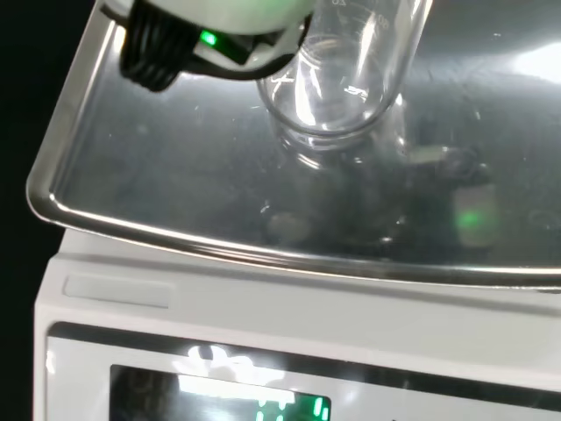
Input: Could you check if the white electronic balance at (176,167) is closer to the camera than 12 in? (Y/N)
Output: Y
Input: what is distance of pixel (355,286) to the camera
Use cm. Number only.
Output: 17.8
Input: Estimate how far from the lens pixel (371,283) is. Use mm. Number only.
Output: 177
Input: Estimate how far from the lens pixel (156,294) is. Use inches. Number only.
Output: 7.3
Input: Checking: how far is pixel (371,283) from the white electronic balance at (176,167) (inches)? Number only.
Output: 3.0
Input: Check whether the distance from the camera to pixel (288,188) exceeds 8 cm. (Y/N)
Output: Y
